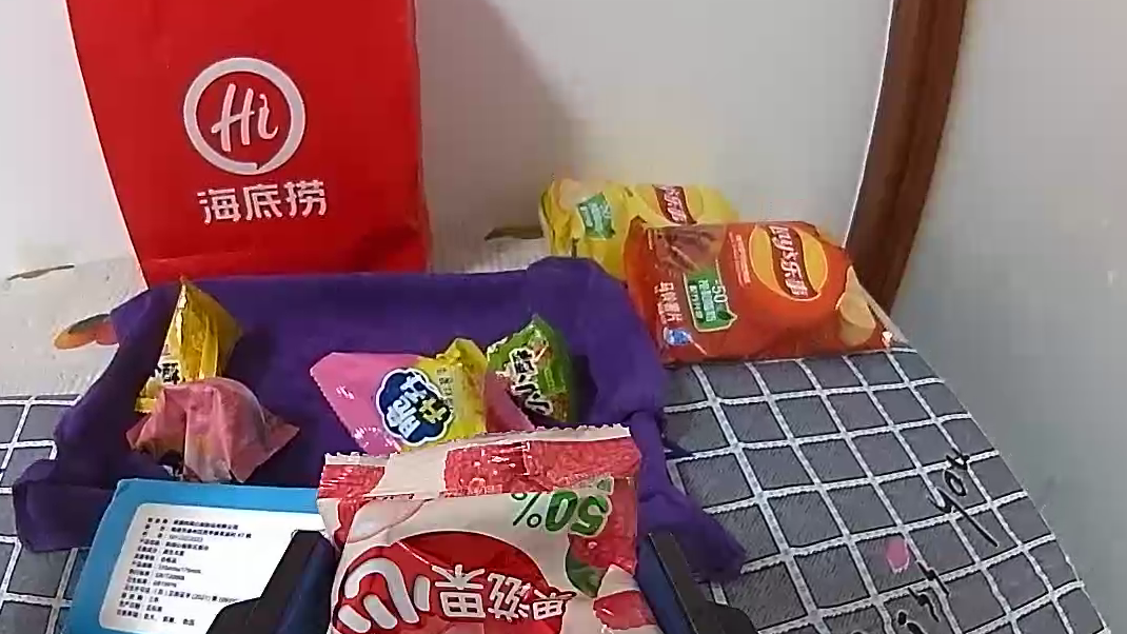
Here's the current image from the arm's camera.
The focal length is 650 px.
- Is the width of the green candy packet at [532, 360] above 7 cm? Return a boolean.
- False
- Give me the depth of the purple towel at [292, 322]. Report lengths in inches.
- 17.2 in
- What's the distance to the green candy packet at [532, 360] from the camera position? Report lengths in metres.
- 0.357 m
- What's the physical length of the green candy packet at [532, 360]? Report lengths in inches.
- 2.3 in
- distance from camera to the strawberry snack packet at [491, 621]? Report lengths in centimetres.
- 9.6 cm
